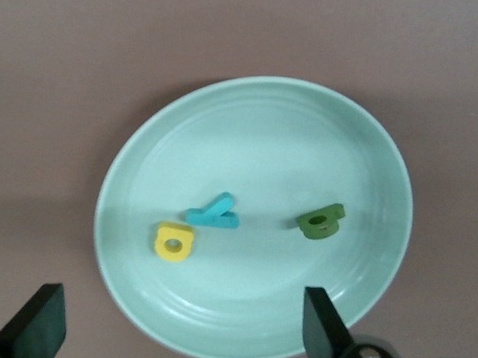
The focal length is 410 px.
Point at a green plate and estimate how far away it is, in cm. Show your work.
Location: (289, 146)
Opposite edges: (112, 296), (392, 141)
Size in pixels = √((392 - 112)² + (296 - 141)²) = 320 px
Physical size ≈ 19.7 cm
Distance from the camera = focal length × physical size / size in pixels = 410 × 19.7 / 320 = 25.2 cm
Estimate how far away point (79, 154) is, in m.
0.253
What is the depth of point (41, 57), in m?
0.234
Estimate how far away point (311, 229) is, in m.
0.261
